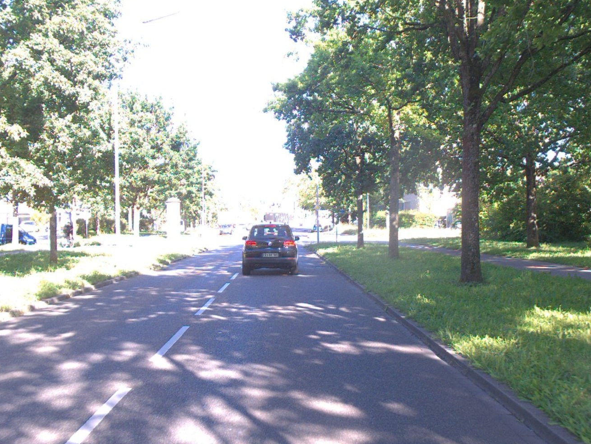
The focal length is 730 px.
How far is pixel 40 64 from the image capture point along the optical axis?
15.7m

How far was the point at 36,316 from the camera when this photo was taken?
43.9 ft

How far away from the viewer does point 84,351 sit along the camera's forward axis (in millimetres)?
9198

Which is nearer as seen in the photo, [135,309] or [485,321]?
[485,321]

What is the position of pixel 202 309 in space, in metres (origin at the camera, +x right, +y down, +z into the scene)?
(-1.73, 1.55, 13.62)

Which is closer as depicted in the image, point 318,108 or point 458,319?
point 458,319

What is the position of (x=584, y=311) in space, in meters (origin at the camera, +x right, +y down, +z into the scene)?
(4.70, 1.38, 11.83)

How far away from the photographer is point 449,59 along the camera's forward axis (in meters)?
18.7

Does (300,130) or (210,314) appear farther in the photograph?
(300,130)

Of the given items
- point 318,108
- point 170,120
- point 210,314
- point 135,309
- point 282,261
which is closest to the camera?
point 210,314

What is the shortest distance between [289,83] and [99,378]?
63.6 feet

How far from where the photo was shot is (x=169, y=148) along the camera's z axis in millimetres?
49101

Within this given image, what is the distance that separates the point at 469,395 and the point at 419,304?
6016 mm

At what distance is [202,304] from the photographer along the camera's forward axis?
570 inches

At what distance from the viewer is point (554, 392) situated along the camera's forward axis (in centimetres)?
612

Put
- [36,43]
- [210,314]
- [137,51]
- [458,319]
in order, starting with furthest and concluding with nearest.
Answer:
[137,51] → [36,43] → [210,314] → [458,319]

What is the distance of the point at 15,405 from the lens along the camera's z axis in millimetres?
6433

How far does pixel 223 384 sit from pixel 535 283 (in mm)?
11179

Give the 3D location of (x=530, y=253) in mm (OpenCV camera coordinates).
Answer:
(9575, 1227, 29757)

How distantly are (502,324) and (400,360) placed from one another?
235 cm

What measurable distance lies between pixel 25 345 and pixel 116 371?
2.70 m

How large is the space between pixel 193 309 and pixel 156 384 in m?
6.55

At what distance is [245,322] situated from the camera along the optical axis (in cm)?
1189
